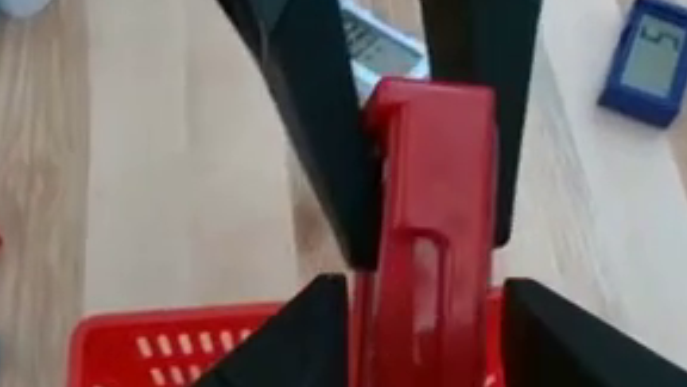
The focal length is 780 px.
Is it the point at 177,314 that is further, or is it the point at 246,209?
the point at 246,209

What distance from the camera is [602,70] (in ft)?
1.227

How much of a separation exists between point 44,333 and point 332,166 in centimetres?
23.6

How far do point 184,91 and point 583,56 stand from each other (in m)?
0.192

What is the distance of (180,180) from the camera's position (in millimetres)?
342

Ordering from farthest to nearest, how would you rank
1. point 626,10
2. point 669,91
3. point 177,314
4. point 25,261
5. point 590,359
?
point 626,10 > point 669,91 > point 25,261 > point 177,314 > point 590,359

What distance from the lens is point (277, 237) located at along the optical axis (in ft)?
1.085

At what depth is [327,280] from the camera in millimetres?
105

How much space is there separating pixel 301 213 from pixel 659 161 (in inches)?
6.46

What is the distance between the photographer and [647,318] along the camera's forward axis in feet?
1.043

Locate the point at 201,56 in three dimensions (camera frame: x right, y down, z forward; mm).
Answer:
(-68, -66, 372)

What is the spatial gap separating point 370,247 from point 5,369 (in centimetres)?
24.0

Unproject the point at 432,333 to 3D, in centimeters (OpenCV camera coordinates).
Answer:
(1.1, 1.7, 9.7)

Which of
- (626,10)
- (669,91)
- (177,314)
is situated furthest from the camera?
(626,10)

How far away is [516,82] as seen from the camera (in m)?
0.117

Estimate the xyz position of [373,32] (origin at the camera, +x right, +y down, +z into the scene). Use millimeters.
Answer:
(14, -76, 368)

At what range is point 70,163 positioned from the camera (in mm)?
344

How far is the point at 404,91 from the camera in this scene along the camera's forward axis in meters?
0.103

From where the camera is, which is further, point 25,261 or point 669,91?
point 669,91

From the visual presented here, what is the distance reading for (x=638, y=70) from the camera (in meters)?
0.361

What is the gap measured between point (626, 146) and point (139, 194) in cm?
21.9

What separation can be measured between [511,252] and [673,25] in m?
0.145
